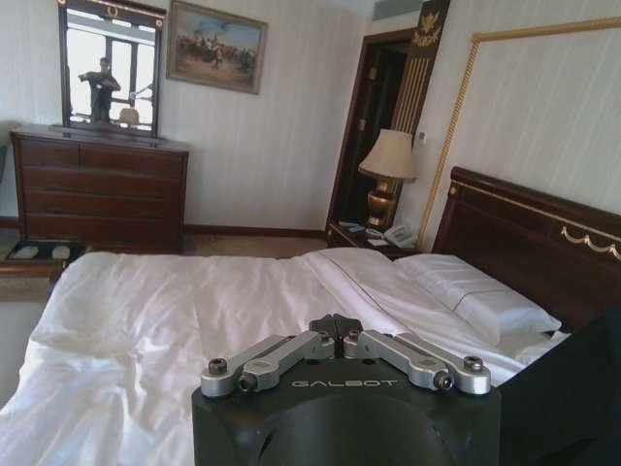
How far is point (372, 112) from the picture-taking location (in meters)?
3.717

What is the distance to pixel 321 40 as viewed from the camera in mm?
3512

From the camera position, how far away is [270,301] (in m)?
1.553

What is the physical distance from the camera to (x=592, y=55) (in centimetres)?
175.0

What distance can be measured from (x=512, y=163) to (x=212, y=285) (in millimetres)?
1719

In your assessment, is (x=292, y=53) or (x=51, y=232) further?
(x=292, y=53)

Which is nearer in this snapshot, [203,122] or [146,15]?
[146,15]

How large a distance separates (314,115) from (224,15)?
115.8 centimetres

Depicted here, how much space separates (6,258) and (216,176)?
5.699ft

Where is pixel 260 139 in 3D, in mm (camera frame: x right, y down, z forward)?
(-492, -941, 3651)

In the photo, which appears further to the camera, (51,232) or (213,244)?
(213,244)

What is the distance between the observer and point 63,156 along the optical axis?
2.705 meters

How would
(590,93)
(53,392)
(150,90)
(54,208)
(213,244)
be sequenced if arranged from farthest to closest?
(213,244) → (150,90) → (54,208) → (590,93) → (53,392)

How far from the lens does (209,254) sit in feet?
10.763

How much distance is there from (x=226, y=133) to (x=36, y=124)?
1.461 metres

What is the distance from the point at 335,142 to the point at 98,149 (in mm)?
2164

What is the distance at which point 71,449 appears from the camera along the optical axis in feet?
2.662

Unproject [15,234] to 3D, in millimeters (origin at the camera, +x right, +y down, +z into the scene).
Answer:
(-2369, -27, 3025)

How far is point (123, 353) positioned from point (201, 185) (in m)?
2.662

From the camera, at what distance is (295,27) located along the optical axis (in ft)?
11.122

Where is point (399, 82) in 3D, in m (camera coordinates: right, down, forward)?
(0.786, -1.406, 3.439)

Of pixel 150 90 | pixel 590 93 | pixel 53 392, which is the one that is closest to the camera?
pixel 53 392

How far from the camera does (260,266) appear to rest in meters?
1.879
